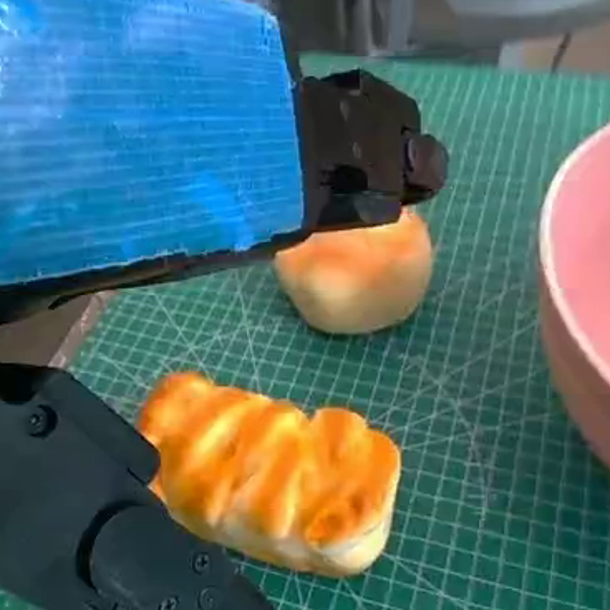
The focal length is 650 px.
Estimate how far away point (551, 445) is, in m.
0.281
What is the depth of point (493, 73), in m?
0.460
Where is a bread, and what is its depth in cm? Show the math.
Location: (279, 484)
Edges: (245, 552), (281, 402)
Apparent size = sqrt((281 - 245)**2 + (552 - 402)**2) = 154 px
Physical size ~ 5.9 cm
Distance = focal length * physical size / apparent size = 650 * 5.9 / 154 = 24.9 cm
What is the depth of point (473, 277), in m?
0.344
